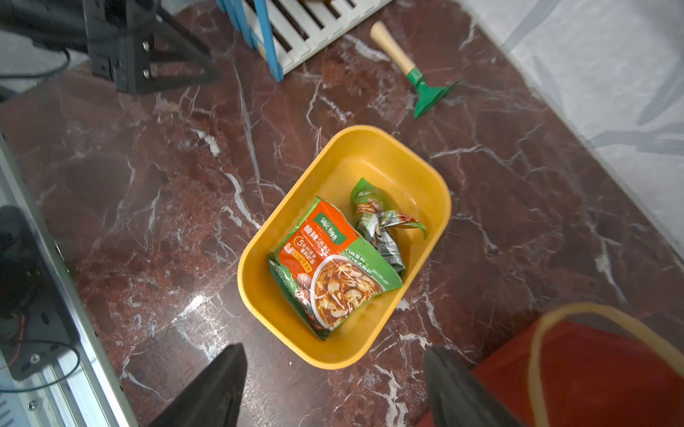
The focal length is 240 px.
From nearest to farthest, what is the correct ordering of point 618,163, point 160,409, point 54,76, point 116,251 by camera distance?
point 160,409
point 116,251
point 54,76
point 618,163

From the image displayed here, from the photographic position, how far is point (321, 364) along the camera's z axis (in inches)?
9.58

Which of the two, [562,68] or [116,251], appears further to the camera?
[562,68]

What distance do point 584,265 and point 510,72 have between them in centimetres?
29.5

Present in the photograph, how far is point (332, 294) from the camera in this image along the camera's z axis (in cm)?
30.0

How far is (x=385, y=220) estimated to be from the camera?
0.281m

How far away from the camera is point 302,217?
1.002ft

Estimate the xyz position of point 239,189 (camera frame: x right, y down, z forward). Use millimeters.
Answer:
(-145, -32, 339)

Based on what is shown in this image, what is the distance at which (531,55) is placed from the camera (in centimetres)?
41.4

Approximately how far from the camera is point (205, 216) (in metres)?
0.329

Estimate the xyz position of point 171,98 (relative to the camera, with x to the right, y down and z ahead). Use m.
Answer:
(-0.257, -0.161, 0.357)

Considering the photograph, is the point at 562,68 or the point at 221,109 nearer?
the point at 221,109

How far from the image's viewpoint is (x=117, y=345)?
0.290 meters

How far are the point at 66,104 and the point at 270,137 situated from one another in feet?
0.995

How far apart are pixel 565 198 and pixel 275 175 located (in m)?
0.427

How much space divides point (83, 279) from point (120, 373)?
12.2cm

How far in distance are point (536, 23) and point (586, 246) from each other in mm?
323

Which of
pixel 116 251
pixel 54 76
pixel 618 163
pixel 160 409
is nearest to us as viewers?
pixel 160 409

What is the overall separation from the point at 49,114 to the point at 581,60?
77.9cm

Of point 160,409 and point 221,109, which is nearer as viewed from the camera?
point 160,409

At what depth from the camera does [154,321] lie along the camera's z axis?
0.980 ft

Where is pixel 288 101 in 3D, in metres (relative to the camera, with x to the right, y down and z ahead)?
(-0.082, -0.159, 0.370)

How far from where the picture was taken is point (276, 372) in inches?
11.75
